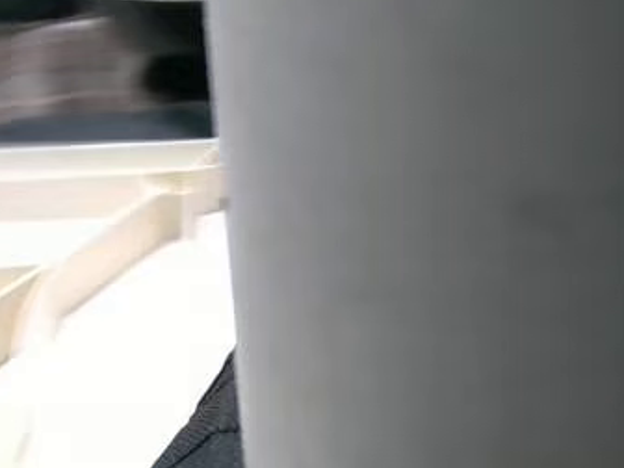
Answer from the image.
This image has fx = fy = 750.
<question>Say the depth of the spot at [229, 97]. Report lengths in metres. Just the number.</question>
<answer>0.053</answer>
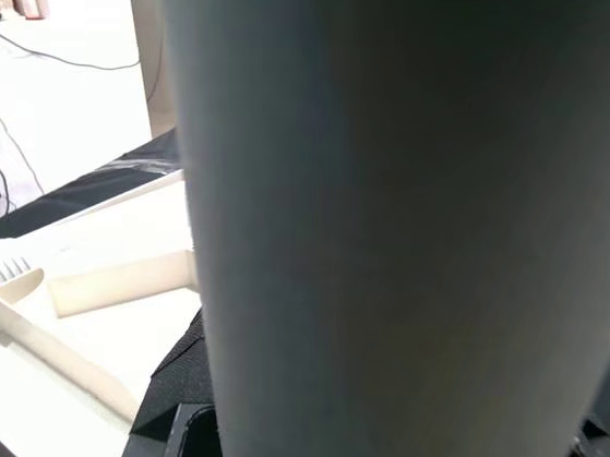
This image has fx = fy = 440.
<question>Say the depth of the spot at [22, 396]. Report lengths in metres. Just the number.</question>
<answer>0.227</answer>
